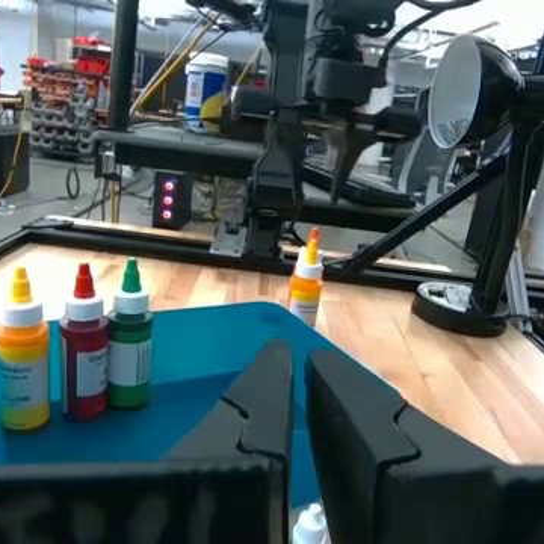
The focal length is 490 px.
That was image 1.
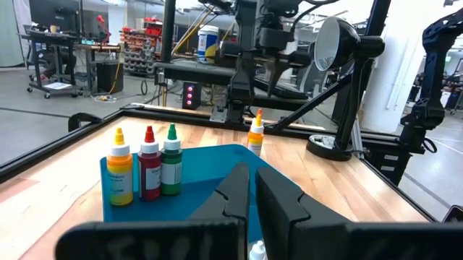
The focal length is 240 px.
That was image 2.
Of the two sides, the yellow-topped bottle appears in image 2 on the left.
